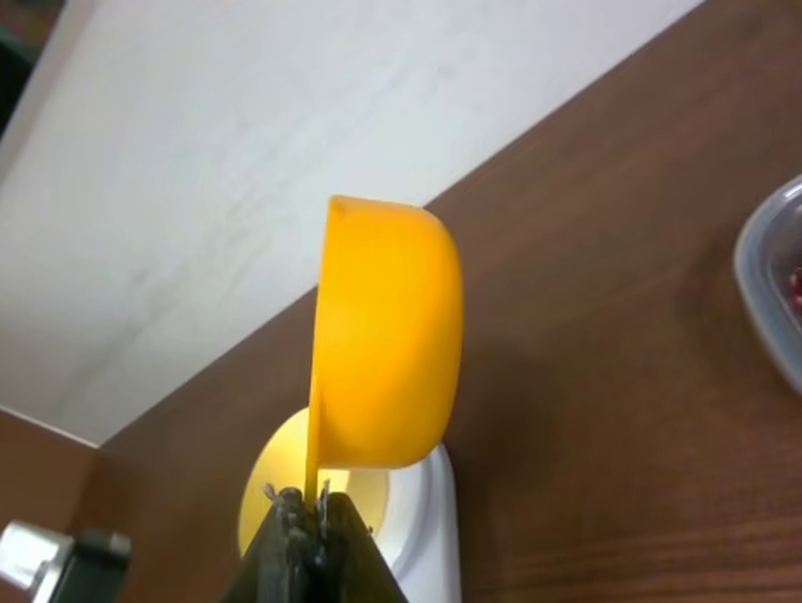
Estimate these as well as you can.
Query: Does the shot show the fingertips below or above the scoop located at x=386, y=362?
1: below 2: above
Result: 1
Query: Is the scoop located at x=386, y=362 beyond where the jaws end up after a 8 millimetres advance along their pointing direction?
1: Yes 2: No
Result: 1
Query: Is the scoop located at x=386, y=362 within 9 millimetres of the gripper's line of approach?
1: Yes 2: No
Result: 2
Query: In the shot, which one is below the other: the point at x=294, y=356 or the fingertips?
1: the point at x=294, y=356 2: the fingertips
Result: 2
